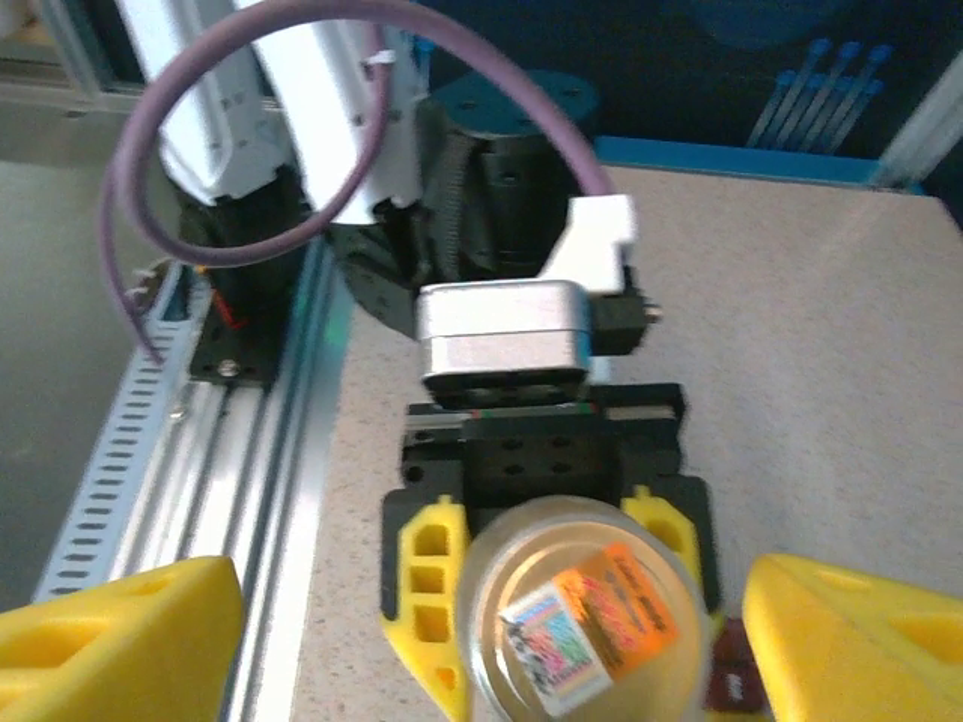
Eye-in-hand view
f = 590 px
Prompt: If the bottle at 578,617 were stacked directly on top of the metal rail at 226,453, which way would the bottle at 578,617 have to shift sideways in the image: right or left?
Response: left

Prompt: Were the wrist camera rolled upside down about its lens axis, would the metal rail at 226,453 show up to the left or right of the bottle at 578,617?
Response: right

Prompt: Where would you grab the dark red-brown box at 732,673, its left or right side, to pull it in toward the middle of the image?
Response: left

